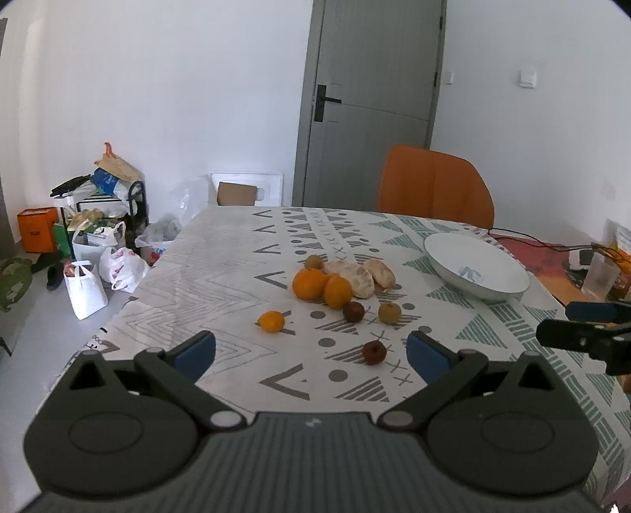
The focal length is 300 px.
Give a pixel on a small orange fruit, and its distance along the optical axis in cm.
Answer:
(271, 321), 30.5 cm

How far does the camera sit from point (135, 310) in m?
0.301

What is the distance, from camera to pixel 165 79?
1.371 metres

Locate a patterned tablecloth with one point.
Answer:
(237, 268)

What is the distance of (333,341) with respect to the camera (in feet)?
1.009

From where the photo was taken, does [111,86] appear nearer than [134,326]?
No

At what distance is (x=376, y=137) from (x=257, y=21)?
1.056 metres

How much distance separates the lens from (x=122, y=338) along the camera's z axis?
26.0 cm

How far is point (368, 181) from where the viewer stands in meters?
1.843

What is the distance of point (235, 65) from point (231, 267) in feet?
5.191

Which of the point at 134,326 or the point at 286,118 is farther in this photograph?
the point at 286,118

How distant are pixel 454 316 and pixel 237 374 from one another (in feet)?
0.935

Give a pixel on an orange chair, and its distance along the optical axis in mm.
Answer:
[434,186], 950 mm

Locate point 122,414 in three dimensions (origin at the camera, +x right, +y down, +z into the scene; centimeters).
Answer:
(-4.5, 3.6, 5.2)

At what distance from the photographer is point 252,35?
132.0 cm

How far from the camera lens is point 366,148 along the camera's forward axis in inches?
68.49

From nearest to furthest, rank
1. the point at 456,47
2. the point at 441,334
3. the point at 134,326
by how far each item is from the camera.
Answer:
the point at 134,326 < the point at 441,334 < the point at 456,47

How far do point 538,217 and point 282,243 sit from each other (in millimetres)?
1068

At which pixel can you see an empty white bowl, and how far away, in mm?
[475,269], 479 mm

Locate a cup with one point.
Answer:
[600, 274]

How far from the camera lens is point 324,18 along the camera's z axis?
129.7cm

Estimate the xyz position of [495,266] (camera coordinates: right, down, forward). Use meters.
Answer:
(0.342, 0.005, 0.475)
